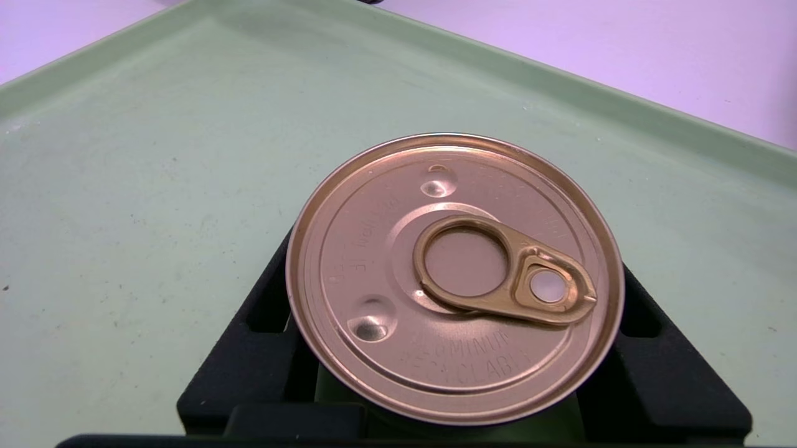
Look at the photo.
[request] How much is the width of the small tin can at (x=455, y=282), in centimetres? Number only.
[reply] 6.8
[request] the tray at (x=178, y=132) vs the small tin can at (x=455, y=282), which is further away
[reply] tray
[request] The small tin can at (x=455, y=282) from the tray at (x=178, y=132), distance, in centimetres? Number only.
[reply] 14.0
